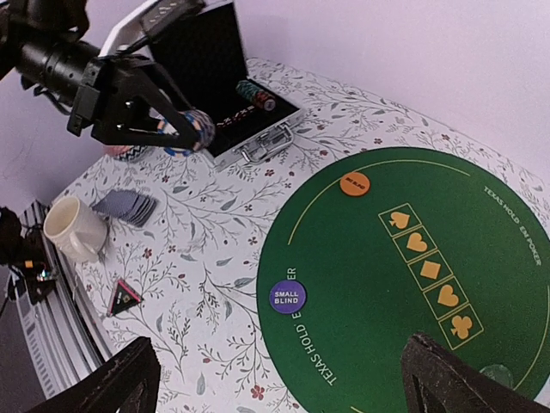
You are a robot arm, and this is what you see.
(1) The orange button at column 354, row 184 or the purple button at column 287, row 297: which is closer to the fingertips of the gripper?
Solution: purple button
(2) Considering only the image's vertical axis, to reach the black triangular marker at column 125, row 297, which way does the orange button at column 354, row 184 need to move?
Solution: down
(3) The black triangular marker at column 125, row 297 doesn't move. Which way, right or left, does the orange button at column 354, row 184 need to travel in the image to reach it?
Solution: left
